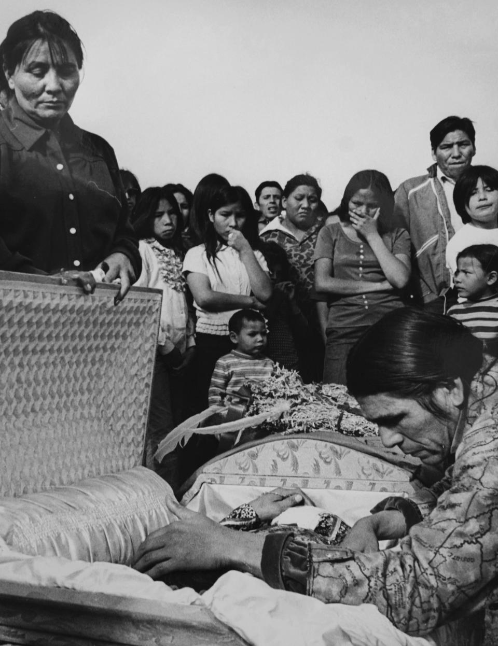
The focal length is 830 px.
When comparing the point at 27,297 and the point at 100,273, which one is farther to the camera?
the point at 100,273

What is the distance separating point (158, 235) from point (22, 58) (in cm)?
92

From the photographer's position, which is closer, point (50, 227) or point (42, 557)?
point (42, 557)

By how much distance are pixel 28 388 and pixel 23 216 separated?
732 millimetres

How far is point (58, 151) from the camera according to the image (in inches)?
106

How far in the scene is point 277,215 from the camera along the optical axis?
130 inches

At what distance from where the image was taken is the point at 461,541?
4.65 ft

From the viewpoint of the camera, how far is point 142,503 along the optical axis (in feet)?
7.33

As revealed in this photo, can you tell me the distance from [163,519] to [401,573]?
969 mm

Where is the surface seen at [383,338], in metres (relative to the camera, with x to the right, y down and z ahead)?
(0.27, 0.03, 1.64)

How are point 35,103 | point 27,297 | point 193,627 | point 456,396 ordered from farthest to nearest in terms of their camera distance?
point 35,103, point 27,297, point 456,396, point 193,627

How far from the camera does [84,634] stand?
1396 mm

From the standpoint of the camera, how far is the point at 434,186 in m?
3.02

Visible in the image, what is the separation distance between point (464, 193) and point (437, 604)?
6.13 feet

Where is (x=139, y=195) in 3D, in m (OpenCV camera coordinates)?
(-0.41, -0.48, 3.08)

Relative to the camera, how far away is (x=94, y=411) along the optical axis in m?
2.32

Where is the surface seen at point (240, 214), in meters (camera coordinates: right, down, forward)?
(-0.03, -0.43, 3.23)

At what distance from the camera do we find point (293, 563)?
1.48 m

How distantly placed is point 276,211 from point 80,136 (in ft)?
2.77

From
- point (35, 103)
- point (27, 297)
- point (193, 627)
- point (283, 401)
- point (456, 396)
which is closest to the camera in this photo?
point (193, 627)

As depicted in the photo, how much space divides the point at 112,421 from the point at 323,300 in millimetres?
1163

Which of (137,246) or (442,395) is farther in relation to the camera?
(137,246)

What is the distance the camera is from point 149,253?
10.5 feet
